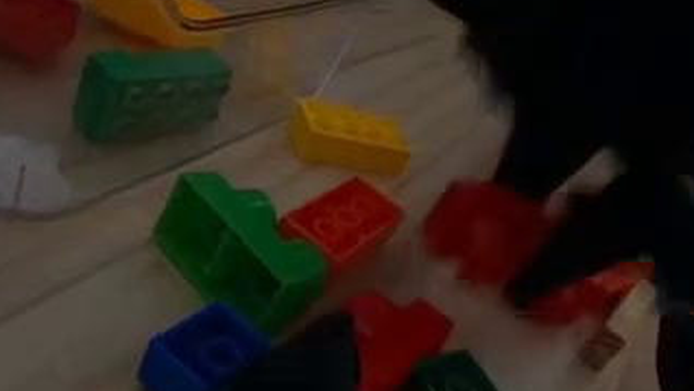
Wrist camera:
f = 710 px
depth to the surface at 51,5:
0.358 meters.
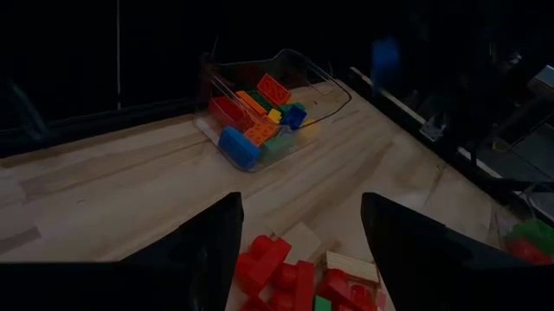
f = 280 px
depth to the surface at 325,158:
0.544 meters.
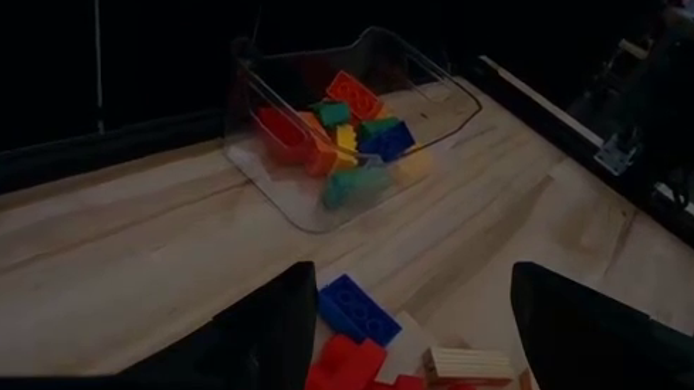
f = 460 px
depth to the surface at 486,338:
0.412 meters.
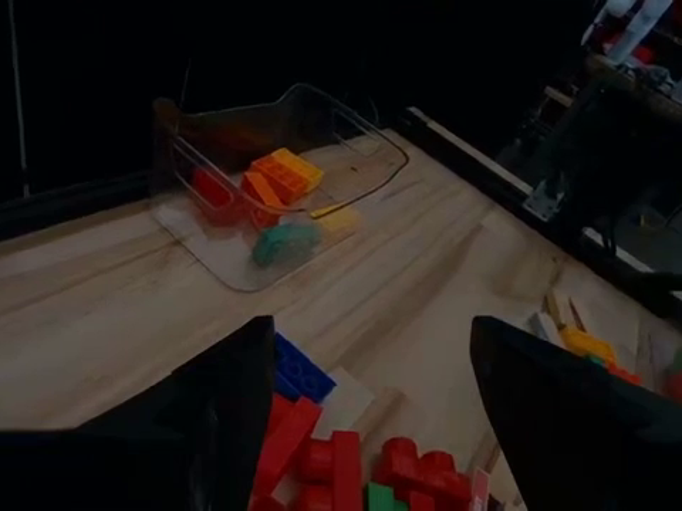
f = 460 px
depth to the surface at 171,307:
0.379 meters.
